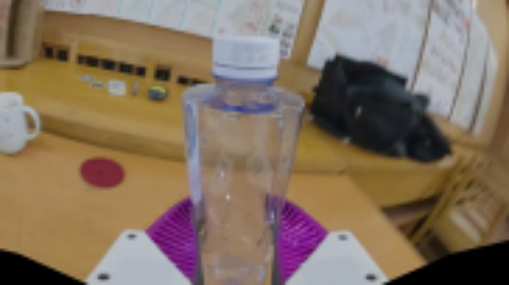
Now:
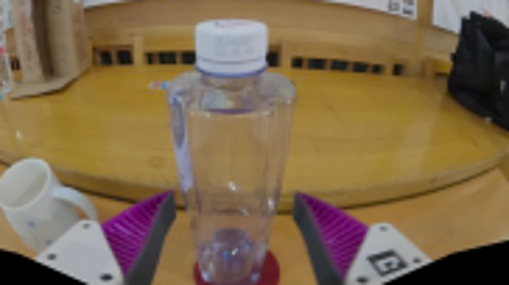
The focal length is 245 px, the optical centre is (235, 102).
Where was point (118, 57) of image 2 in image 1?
[58, 54]
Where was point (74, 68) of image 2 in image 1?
[28, 54]
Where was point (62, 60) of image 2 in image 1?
[21, 46]
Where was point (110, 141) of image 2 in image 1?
[49, 99]
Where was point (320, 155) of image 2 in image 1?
[164, 126]
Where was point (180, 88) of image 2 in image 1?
moved
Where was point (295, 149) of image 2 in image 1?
[150, 121]
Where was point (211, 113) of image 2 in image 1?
moved
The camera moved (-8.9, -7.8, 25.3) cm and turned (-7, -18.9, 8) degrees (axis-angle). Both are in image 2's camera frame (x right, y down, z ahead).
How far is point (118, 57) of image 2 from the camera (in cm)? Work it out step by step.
In image 1: (58, 54)
Lens distortion: too large to triangulate
Depth by eye ~ 72.4 cm
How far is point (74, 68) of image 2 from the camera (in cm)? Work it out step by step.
In image 1: (28, 54)
Lens distortion: too large to triangulate
Depth by eye ~ 56.1 cm
